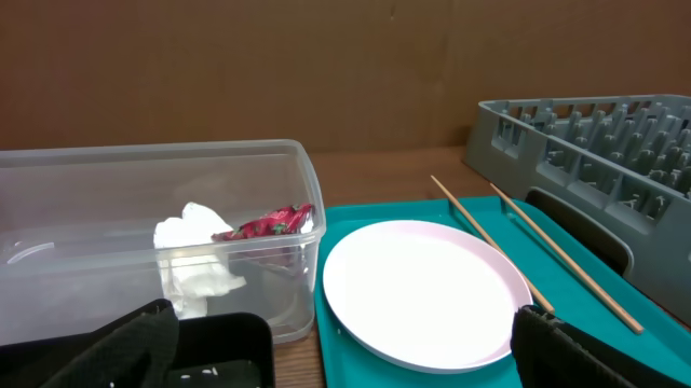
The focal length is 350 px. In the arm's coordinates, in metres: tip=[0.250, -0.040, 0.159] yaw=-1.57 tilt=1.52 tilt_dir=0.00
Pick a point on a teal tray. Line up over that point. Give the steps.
Teal tray: pixel (661, 348)
Going straight down, the gripper lands: below the picture
Error right in the picture ≈ 0.274 m
Error up in the picture ≈ 0.127 m
Picture right, in the arm's axes = (cos(yaw), sin(yaw)) = (cos(-1.57), sin(-1.57)) = (0.001, -1.000)
Picture up, in the arm's axes = (-sin(yaw), cos(yaw)) = (1.000, 0.001)
Move = error right * picture right + error up * picture up = 0.274 * (0.001, -1.000) + 0.127 * (1.000, 0.001) = (0.127, -0.274) m
Goal = tip + move = (0.250, -0.040) + (0.127, -0.274) = (0.377, -0.314) m
Distance to move = sqrt(0.127^2 + (-0.274)^2) = 0.302 m
Already lined up (within 0.02 m)? 0.302 >= 0.02, so no
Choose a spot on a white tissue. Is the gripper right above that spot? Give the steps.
White tissue: pixel (198, 278)
Going straight down, the gripper lands: below the picture
Error right in the picture ≈ -0.096 m
Error up in the picture ≈ 0.114 m
Picture right, in the arm's axes = (cos(yaw), sin(yaw)) = (cos(-1.57), sin(-1.57)) = (0.001, -1.000)
Picture up, in the arm's axes = (-sin(yaw), cos(yaw)) = (1.000, 0.001)
Move = error right * picture right + error up * picture up = -0.096 * (0.001, -1.000) + 0.114 * (1.000, 0.001) = (0.114, 0.096) m
Goal = tip + move = (0.250, -0.040) + (0.114, 0.096) = (0.364, 0.056) m
Distance to move = sqrt(0.114^2 + 0.096^2) = 0.149 m
Lined up (within 0.02 m)? 0.149 >= 0.02, so no
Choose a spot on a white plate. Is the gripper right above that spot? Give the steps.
White plate: pixel (425, 291)
Going straight down, the gripper lands: below the picture
Error right in the picture ≈ 0.084 m
Error up in the picture ≈ 0.179 m
Picture right, in the arm's axes = (cos(yaw), sin(yaw)) = (cos(-1.57), sin(-1.57)) = (0.001, -1.000)
Picture up, in the arm's axes = (-sin(yaw), cos(yaw)) = (1.000, 0.001)
Move = error right * picture right + error up * picture up = 0.084 * (0.001, -1.000) + 0.179 * (1.000, 0.001) = (0.179, -0.084) m
Goal = tip + move = (0.250, -0.040) + (0.179, -0.084) = (0.429, -0.124) m
Distance to move = sqrt(0.179^2 + (-0.084)^2) = 0.198 m
Lined up (within 0.02 m)? 0.198 >= 0.02, so no
